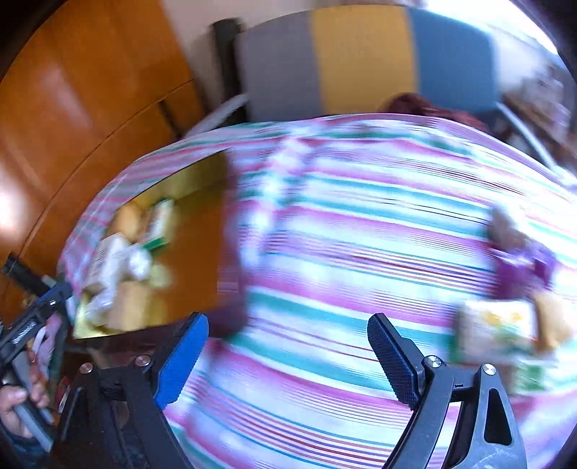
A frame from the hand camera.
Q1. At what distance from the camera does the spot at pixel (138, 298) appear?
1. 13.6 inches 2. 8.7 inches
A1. 2

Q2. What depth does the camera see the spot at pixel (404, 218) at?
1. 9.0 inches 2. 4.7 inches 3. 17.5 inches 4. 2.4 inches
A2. 1

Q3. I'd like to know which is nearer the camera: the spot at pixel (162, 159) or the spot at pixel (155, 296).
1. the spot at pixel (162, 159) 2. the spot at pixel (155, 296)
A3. 2

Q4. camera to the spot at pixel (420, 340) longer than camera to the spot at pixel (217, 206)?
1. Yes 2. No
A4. 2

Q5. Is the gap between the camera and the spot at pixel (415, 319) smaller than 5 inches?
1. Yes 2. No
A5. 2

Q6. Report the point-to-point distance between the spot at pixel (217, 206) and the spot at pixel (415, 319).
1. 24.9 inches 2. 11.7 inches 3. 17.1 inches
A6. 2

